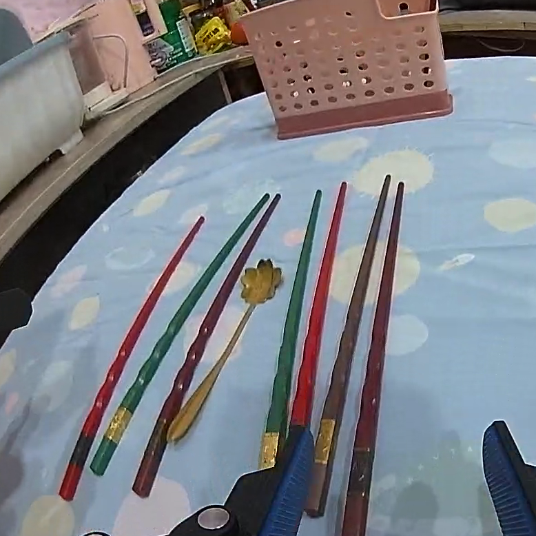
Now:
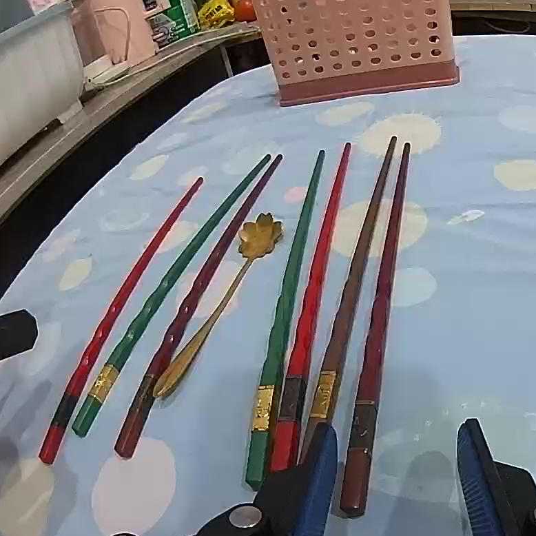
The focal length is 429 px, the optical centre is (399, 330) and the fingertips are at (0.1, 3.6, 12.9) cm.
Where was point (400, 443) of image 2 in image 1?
[393, 486]
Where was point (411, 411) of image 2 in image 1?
[404, 456]
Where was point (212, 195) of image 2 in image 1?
[214, 236]
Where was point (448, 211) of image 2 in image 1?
[440, 255]
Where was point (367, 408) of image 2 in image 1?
[364, 455]
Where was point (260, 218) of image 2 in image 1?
[261, 264]
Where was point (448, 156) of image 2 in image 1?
[440, 195]
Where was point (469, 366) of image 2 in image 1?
[458, 414]
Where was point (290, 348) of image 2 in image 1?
[292, 397]
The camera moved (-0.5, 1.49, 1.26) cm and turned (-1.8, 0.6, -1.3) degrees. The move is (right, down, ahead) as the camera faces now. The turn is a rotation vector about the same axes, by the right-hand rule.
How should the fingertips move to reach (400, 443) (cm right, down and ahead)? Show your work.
Same point in image 1: (393, 486)
Lens distortion: too large to triangulate
Depth by eye ≈ 14.1 cm
Right of the camera = (x - centre x) · depth / focal length = (400 - 399) · 14.1 / 429 = 0.0 cm
Down from the camera = (y - centre y) · depth / focal length = (443 - 330) · 14.1 / 429 = 3.7 cm
From the fingertips = (right, down, depth) - fingertips = (0.0, 3.7, 14.1) - (0.1, 3.6, 12.9) = (-0.1, 0.1, 1.2) cm
Would closing now pinch that exact spot? maybe
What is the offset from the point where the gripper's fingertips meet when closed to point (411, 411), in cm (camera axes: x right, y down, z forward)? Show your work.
Same point in image 1: (404, 456)
Lens distortion: too large to triangulate
Depth by eye ≈ 14.8 cm
Right of the camera = (x - centre x) · depth / focal length = (411 - 399) · 14.8 / 429 = 0.4 cm
Down from the camera = (y - centre y) · depth / focal length = (411 - 330) · 14.8 / 429 = 2.8 cm
From the fingertips = (right, down, depth) - fingertips = (0.4, 2.8, 14.8) - (0.1, 3.6, 12.9) = (0.3, -0.8, 1.9) cm
Would closing now pinch that exact spot? no
